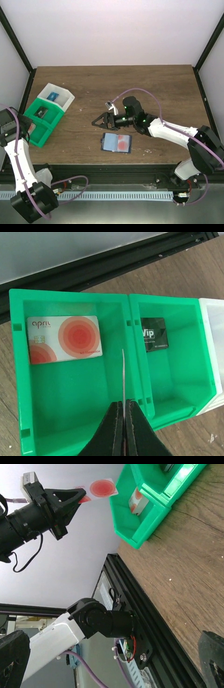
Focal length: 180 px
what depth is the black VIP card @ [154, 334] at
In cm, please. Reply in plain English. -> Roughly 30.1 cm from the viewpoint.
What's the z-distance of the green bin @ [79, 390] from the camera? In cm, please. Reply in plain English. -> Somewhere near 24.9 cm.
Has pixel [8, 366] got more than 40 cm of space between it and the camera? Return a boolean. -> false
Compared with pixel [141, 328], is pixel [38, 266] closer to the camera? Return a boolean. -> false
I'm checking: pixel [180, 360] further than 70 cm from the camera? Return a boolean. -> false
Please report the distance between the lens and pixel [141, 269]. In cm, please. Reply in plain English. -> 32.9 cm or so.
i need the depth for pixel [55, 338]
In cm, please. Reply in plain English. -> Around 22.5 cm.
